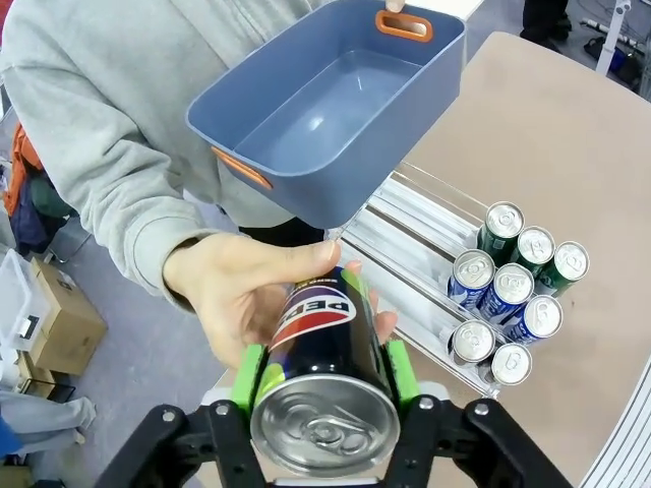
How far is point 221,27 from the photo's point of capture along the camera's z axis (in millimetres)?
387

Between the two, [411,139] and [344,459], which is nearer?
[344,459]

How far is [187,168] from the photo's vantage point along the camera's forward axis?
1.632 feet

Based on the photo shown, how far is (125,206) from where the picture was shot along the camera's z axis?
348 mm

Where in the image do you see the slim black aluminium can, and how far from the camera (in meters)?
[323,381], 0.102 meters

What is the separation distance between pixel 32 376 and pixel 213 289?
207.3 centimetres

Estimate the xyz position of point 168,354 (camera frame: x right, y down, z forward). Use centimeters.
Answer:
(-76.4, 51.5, 160.2)

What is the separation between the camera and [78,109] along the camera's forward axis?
0.334 meters

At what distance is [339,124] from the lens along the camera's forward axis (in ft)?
1.380

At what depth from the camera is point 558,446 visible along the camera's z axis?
42.0 centimetres

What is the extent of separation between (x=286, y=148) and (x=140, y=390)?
5.417 ft

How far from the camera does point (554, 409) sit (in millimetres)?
446

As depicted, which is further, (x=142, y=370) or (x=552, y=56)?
(x=142, y=370)

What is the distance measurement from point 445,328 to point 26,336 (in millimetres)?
1931

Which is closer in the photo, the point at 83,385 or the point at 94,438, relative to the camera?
the point at 94,438

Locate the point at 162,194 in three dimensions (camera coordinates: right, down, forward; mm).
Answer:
(-179, -57, 369)

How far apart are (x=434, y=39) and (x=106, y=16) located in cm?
38.5

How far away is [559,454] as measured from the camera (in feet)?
1.361
